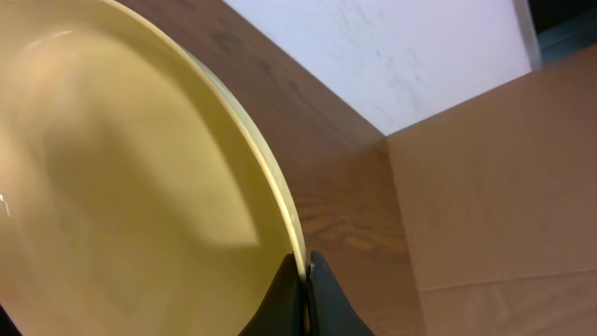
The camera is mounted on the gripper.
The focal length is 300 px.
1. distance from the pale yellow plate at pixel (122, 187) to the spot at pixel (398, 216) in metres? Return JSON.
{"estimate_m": 0.701}
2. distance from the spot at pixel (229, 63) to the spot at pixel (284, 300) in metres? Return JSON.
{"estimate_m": 0.447}
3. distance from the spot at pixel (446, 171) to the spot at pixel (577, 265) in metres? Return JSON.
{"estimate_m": 0.274}
